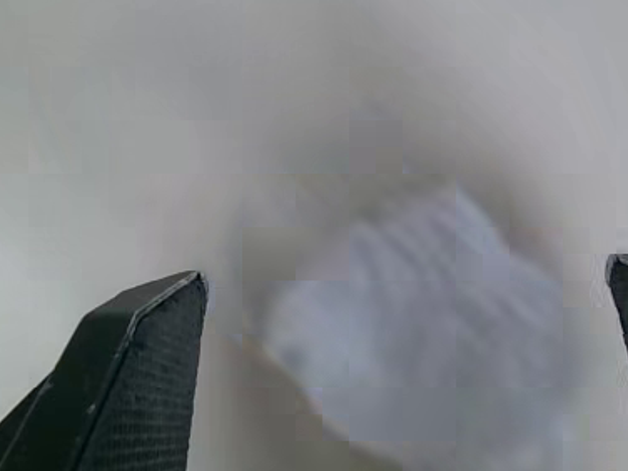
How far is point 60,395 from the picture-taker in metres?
0.065

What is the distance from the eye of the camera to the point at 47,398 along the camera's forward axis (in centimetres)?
6.5

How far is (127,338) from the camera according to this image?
0.072 metres

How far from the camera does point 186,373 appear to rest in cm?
9.1

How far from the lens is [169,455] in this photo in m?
0.081

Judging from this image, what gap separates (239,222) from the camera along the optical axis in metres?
0.145
